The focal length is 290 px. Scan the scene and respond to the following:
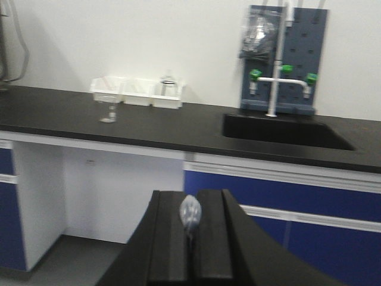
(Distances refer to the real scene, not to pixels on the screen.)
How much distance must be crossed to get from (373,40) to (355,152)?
0.802 m

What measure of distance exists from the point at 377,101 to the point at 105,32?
1551 millimetres

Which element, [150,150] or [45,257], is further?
[45,257]

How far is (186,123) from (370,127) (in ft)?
2.978

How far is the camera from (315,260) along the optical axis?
1.073m

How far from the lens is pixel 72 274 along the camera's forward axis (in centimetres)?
140.2

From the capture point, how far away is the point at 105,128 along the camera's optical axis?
114.0 cm

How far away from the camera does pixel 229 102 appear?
1.702m

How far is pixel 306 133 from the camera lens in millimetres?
1463

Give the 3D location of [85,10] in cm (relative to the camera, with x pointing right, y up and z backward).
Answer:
(-58.8, 69.4, -166.3)

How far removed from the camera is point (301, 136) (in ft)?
4.823

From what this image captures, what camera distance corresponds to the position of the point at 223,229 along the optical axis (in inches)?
3.68

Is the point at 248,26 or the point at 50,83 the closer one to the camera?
the point at 248,26

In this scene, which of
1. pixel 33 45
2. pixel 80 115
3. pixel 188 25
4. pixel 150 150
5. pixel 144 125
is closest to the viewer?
pixel 150 150

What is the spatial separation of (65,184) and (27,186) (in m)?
0.313

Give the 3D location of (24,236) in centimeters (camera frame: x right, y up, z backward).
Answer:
(-71.1, -44.3, -127.2)

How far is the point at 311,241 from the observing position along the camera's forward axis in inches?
41.67
